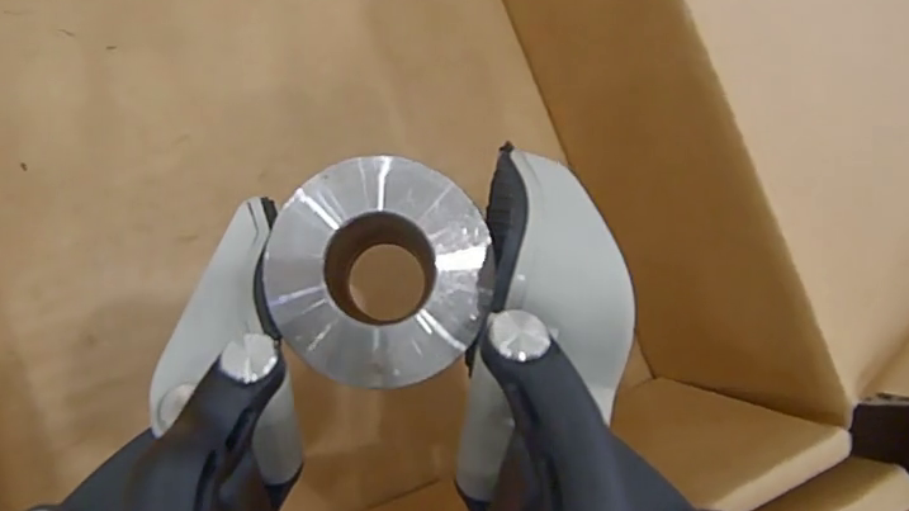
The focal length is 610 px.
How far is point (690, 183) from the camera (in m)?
0.142
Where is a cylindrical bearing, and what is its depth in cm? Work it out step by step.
Position in the image: (355, 206)
Edge pixels: (377, 156), (377, 387)
Size in the image = 387 - 156 = 231 px
Real size ≈ 4.2 cm
Depth = focal length · real size / size in the image = 610 · 4.2 / 231 = 11.1 cm
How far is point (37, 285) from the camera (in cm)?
16.6
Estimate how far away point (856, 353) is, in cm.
12.3
